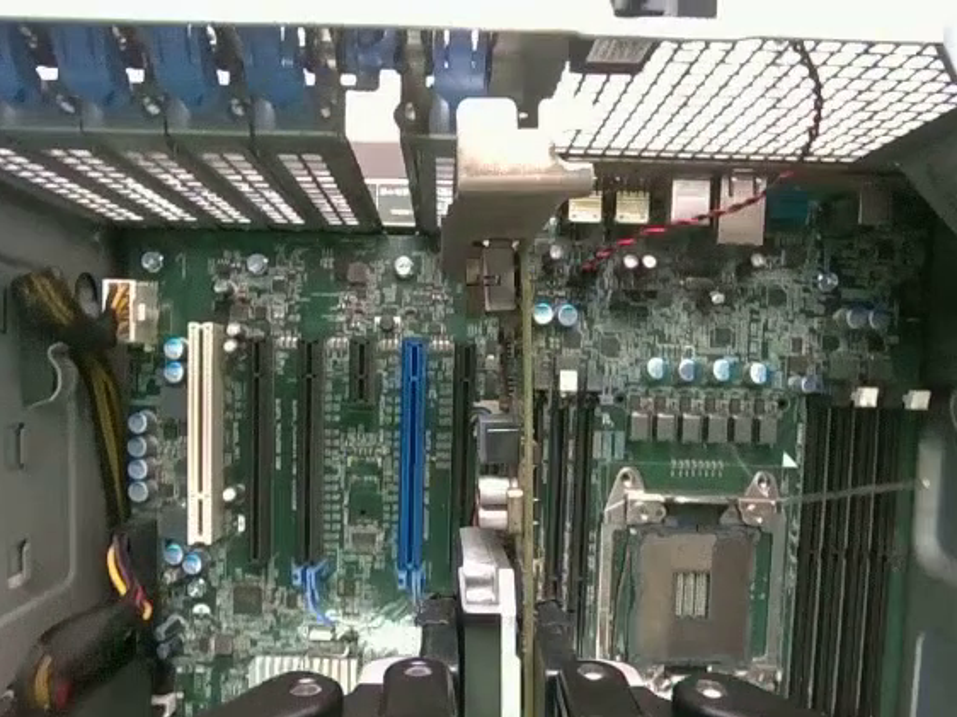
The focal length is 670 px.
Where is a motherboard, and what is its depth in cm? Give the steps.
Location: (329, 407)
Endpoints: (130, 477), (805, 460)
Size in pixels = sqrt((805 - 130)^2 + (477 - 460)^2) = 675 px
Actual size: about 27.3 cm
Depth = focal length * actual size / size in pixels = 670 * 27.3 / 675 = 27.1 cm
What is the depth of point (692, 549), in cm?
27.3
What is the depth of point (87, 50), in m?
0.143
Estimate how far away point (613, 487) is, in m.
0.273
